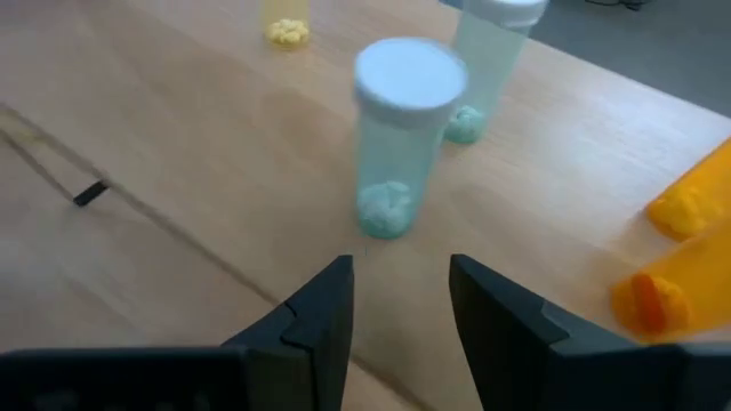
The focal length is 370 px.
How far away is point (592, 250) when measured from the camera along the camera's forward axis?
0.14 metres

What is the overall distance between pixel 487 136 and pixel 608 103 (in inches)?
2.86

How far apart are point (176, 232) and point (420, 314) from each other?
8.9 cm

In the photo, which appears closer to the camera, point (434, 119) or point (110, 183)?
point (434, 119)

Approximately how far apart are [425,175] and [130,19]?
0.18 metres

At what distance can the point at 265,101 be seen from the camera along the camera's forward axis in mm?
164

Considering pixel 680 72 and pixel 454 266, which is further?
pixel 680 72

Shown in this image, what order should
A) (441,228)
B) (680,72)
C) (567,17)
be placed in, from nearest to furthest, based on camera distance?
(441,228)
(680,72)
(567,17)

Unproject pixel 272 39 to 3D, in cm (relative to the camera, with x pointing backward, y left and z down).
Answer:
(-18.6, 5.1, -8.4)

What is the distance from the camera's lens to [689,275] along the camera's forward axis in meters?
0.10

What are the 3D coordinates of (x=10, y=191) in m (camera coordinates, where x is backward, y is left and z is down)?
(-0.295, 0.291, -0.012)

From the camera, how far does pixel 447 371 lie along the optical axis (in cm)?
10.9

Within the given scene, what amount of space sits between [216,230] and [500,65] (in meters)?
0.12

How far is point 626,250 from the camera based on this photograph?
0.14 metres

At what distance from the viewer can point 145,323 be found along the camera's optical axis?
247 millimetres

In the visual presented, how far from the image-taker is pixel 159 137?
149 mm

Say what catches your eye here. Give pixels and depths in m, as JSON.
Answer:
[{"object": "translucent green bottle", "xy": [399, 136], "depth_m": 0.090}]

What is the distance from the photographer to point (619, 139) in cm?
16.9
